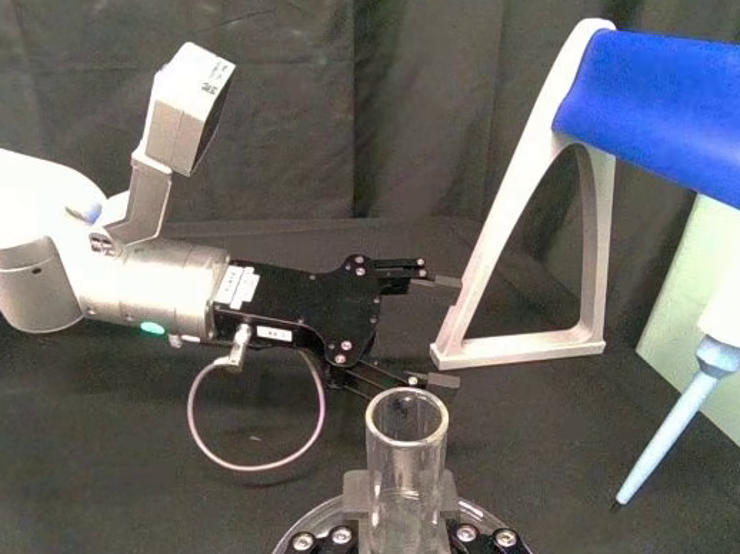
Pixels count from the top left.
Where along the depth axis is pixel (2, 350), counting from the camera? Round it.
0.46m from the camera.

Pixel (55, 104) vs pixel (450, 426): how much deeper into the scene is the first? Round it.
I'd say 0.24m.

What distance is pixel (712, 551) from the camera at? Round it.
Looks like 0.34m.

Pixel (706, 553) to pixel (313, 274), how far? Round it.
I get 0.30m.

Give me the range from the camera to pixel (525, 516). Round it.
Pixel (525, 516) sits about 0.36m away.

